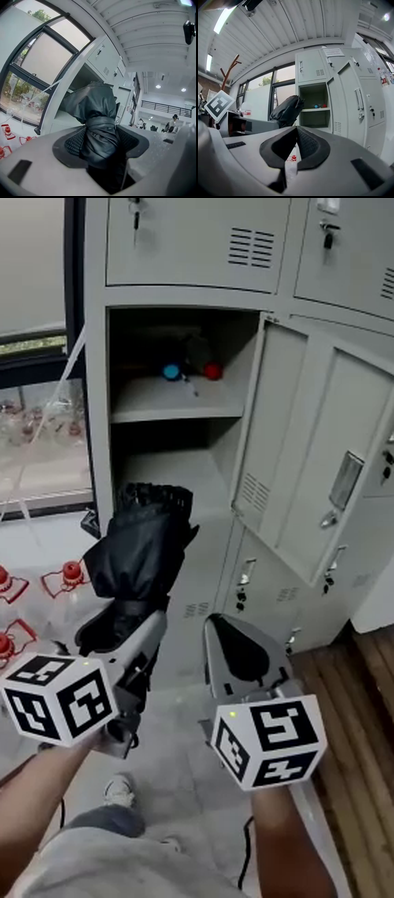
Out of the spot at 134,50 and the folded black umbrella at 97,126, which one is the farther away? Reply in plain English. -> My answer is the spot at 134,50.
Out of the spot at 107,146 and the spot at 53,52, which one is the farther away? Reply in plain English. -> My answer is the spot at 53,52.
Out of the spot at 80,72 and the spot at 104,118, which one is the farther away? Reply in plain English. -> My answer is the spot at 80,72.
Out of the spot at 126,94 and the spot at 139,61, which one is the farther away? Reply in plain English. -> My answer is the spot at 139,61.
